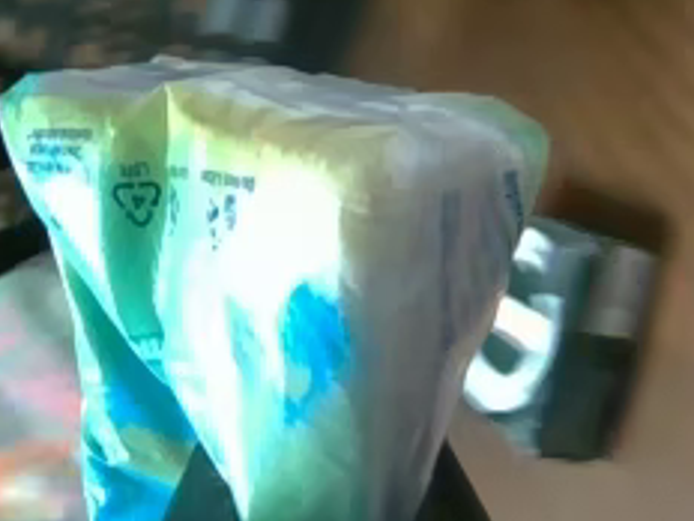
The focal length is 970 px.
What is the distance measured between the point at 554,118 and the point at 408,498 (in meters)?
0.274

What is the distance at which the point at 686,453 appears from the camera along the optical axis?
256 mm

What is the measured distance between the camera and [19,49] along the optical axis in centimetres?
47.6

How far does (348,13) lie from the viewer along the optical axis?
0.533m

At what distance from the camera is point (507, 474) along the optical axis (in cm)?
33.1

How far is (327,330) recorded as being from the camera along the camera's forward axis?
74 millimetres

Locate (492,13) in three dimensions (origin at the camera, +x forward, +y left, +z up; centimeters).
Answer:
(38.7, -5.8, 10.0)

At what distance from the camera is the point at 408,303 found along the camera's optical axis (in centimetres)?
7.5

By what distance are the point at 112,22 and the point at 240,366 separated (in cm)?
44.4

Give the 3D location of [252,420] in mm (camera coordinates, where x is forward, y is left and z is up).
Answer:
(77, 7, -12)

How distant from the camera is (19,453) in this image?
4.020 ft

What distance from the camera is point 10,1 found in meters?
0.461

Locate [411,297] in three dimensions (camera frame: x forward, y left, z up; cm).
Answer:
(7.5, -0.5, -0.3)

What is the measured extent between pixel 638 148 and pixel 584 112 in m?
0.034

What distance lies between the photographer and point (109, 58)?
498 mm

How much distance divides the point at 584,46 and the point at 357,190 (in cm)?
27.3
